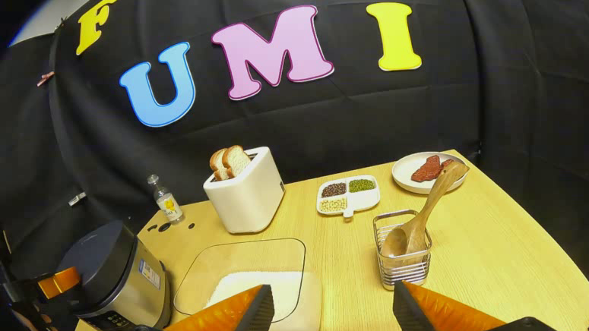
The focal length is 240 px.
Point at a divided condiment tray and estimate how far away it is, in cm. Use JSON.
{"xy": [347, 194], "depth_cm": 62.6}
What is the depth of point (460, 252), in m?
0.376
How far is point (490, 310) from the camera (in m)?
0.249
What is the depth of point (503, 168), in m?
0.845
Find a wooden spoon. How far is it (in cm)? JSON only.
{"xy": [422, 213], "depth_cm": 32.4}
